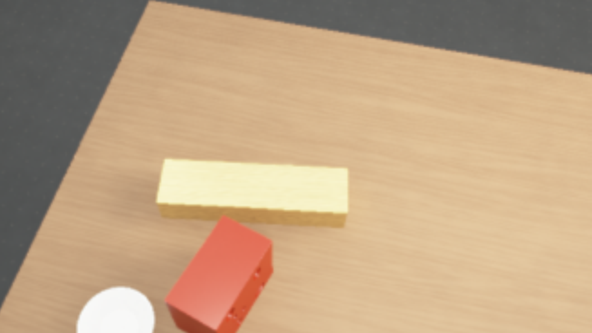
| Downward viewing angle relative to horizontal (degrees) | 58 |
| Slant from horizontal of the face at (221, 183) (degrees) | 0 |
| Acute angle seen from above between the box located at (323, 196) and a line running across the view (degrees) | 3 |
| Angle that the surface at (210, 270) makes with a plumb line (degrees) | 90 |
